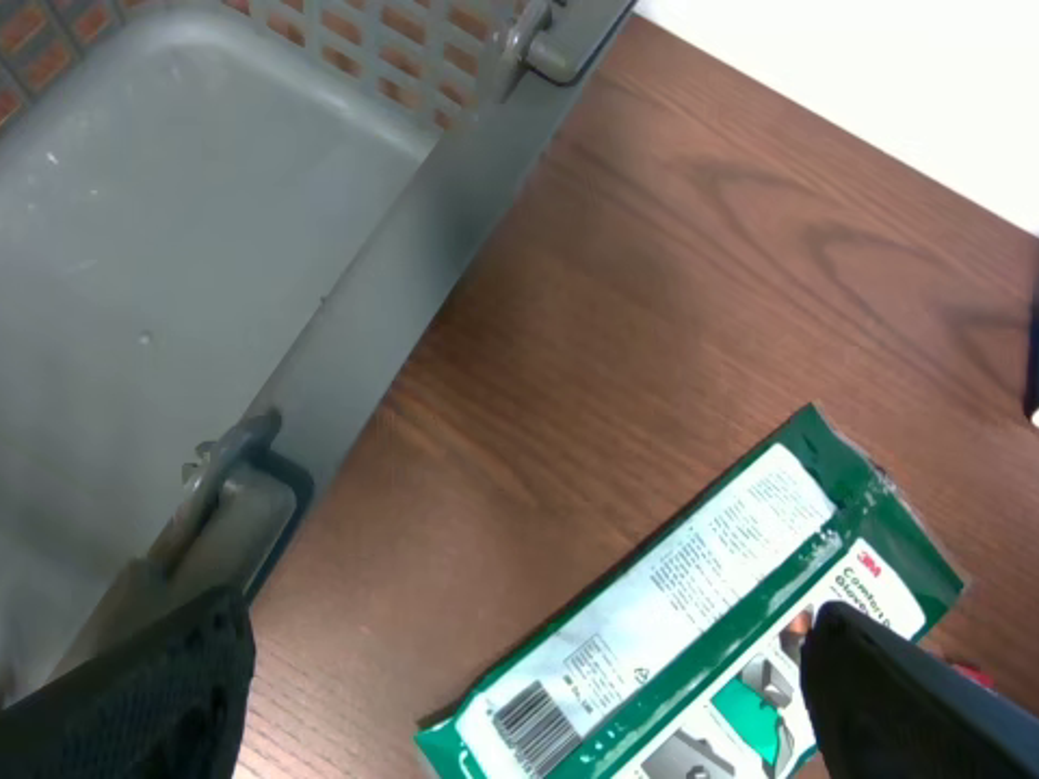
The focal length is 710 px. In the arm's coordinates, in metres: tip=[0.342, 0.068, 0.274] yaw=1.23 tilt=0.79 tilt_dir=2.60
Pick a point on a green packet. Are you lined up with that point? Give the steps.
Green packet: pixel (650, 689)
Where the gripper would land if lowered straight down: (405, 623)
Error right in the image ≈ 0.123 m
Error up in the image ≈ -0.031 m
Image right, in the arm's axes = (cos(yaw), sin(yaw)) = (cos(1.23), sin(1.23)) = (0.334, 0.942)
Image up, in the arm's axes = (-sin(yaw), cos(yaw)) = (-0.942, 0.334)
Move = error right * image right + error up * image up = 0.123 * (0.334, 0.942) + (-0.031) * (-0.942, 0.334) = (0.070, 0.106) m
Goal = tip + move = (0.342, 0.068) + (0.070, 0.106) = (0.412, 0.174) m
Distance to move = sqrt(0.070^2 + 0.106^2) = 0.127 m
Lined up (within 0.02 m)? 0.127 >= 0.02, so no
